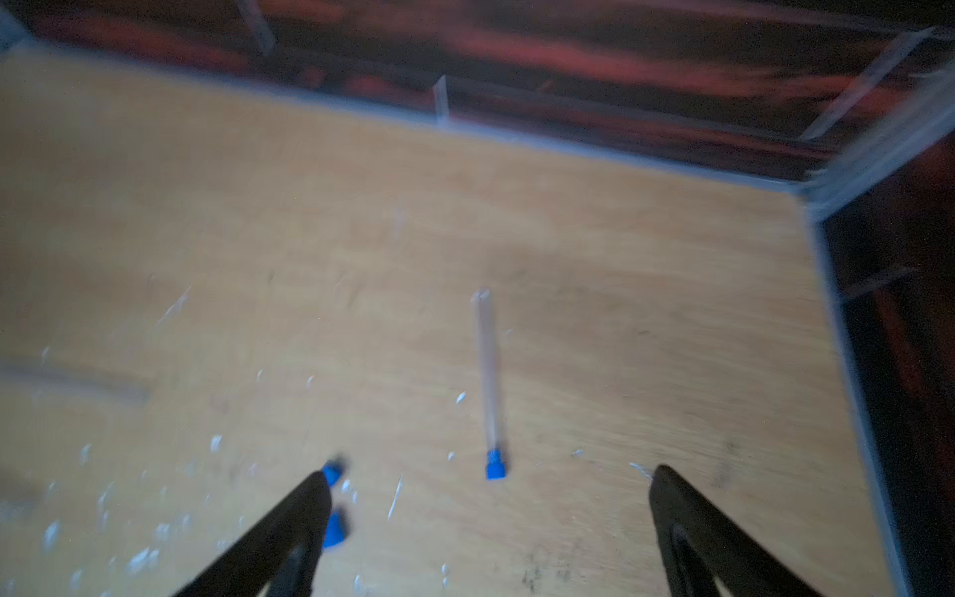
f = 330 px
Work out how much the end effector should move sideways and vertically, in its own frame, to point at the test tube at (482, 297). 0.3 cm to the left, then 6.6 cm down
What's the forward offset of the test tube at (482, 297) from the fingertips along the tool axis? 24.3 cm
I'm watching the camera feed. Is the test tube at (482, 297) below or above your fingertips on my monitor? above
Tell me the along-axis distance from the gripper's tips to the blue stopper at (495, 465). 12.3 cm
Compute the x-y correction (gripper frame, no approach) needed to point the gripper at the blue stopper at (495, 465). 0.8 cm to the right, then 14.9 cm down
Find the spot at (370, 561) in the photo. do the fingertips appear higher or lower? higher
